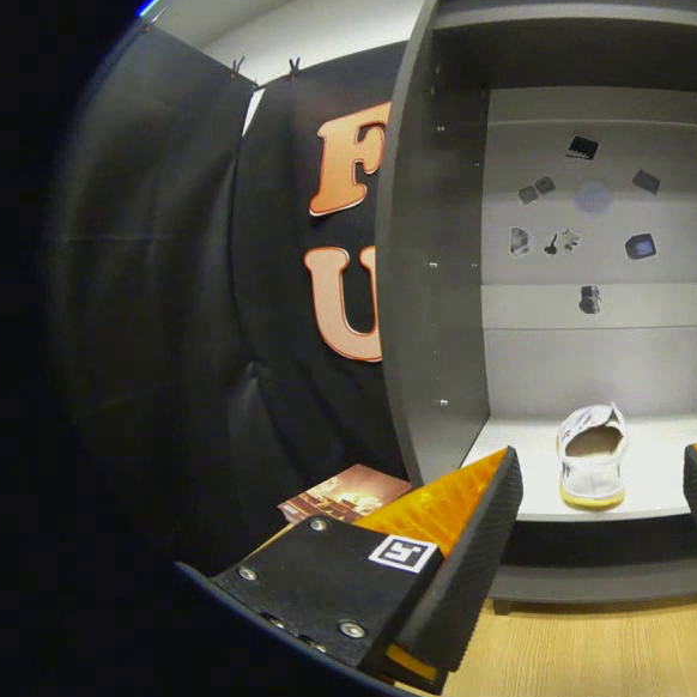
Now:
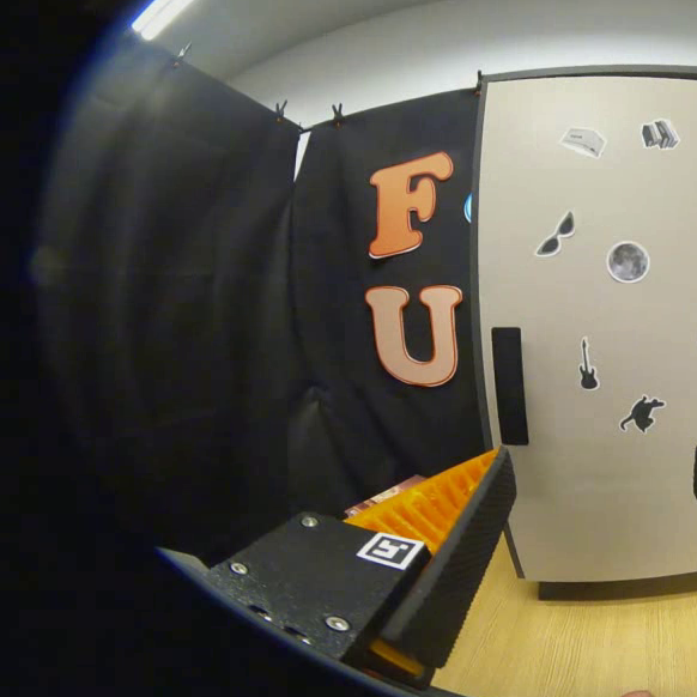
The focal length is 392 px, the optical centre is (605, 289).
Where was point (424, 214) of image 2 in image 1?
[370, 166]
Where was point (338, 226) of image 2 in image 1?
[281, 183]
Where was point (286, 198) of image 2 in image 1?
[232, 155]
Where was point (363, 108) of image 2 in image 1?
[320, 61]
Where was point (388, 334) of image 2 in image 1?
[327, 301]
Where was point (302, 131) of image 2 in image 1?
[256, 87]
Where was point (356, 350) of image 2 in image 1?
[294, 319]
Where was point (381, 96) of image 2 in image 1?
[339, 48]
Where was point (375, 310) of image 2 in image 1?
[314, 274]
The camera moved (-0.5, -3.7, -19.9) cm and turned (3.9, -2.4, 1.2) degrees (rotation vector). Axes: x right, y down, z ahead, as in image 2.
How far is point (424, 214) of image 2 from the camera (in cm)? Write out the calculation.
Same point in image 1: (370, 166)
Lens distortion: too large to triangulate
Estimated depth: about 95.7 cm
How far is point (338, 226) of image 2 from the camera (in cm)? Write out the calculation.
Same point in image 1: (281, 183)
Lens distortion: too large to triangulate
Estimated depth: about 95.6 cm
